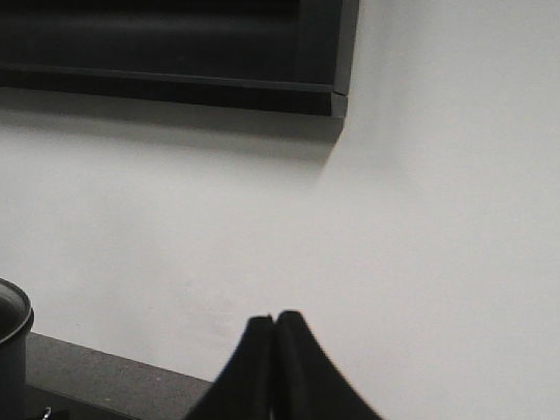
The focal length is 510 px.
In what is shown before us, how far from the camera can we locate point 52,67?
51.0 cm

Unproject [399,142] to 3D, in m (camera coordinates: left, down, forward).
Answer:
(-0.109, -0.062, 0.467)

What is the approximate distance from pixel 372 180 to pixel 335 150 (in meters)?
0.04

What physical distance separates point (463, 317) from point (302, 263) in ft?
0.52

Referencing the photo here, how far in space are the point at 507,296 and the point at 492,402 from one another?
0.10 metres

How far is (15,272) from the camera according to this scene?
2.167ft

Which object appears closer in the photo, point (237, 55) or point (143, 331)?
point (237, 55)

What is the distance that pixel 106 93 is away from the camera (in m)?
0.50

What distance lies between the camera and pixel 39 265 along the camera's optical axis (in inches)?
25.33

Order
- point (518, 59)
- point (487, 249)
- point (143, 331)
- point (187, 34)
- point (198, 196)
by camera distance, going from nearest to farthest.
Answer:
point (518, 59) → point (487, 249) → point (187, 34) → point (198, 196) → point (143, 331)

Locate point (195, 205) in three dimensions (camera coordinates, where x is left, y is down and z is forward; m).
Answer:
(0.093, -0.005, 0.553)

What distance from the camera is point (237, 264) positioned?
1.787 ft

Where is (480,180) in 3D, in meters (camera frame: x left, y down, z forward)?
(-0.176, -0.026, 0.446)

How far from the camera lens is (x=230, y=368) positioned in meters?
0.09

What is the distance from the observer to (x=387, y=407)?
1.667ft

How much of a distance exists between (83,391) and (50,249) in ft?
0.62

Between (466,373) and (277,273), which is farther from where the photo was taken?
(277,273)

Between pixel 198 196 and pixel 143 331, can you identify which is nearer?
pixel 198 196

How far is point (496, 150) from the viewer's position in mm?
438

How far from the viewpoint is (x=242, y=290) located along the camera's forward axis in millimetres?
546

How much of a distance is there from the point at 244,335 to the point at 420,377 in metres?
0.44

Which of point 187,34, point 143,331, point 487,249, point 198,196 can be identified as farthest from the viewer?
point 143,331

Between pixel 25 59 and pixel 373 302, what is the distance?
0.45 m
